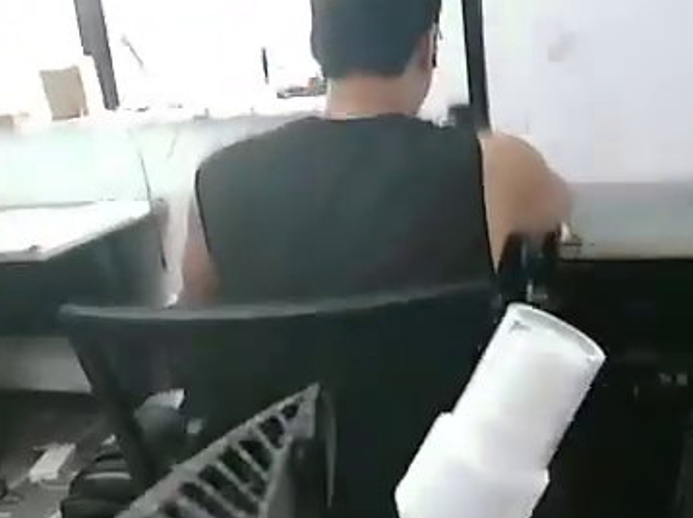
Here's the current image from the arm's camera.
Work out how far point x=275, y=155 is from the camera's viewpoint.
Looks like 1.021 m.
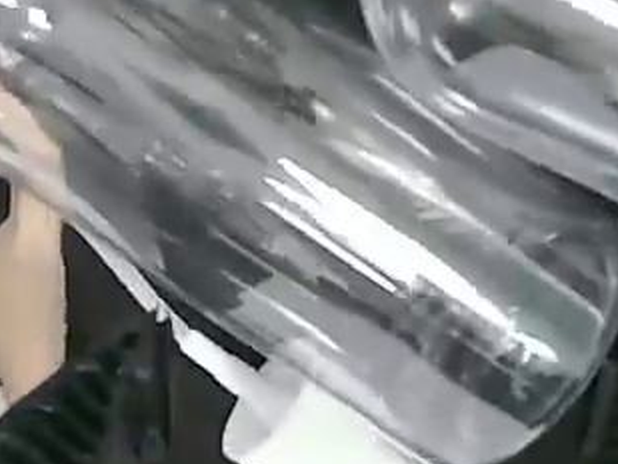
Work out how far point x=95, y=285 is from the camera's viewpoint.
Looks like 0.159 m.
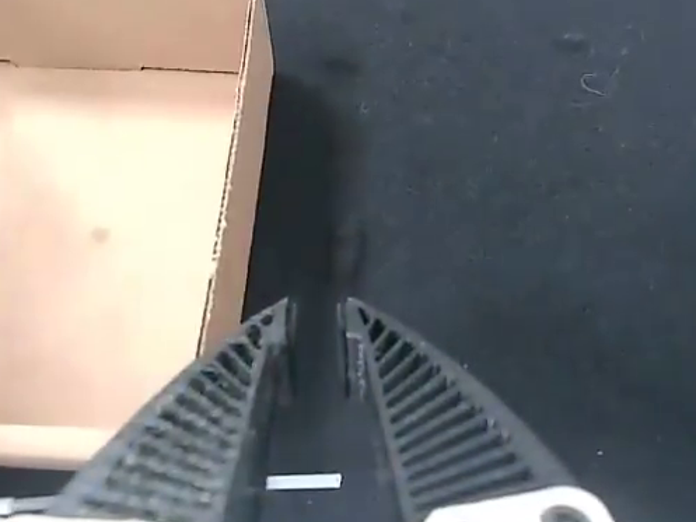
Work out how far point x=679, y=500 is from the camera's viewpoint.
Looks like 0.181 m.
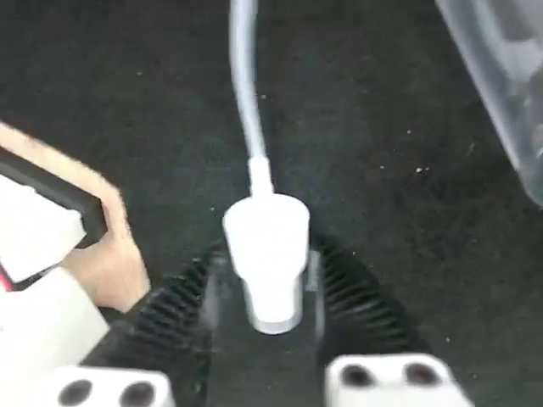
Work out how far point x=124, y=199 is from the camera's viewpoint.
Looks like 0.125 m.
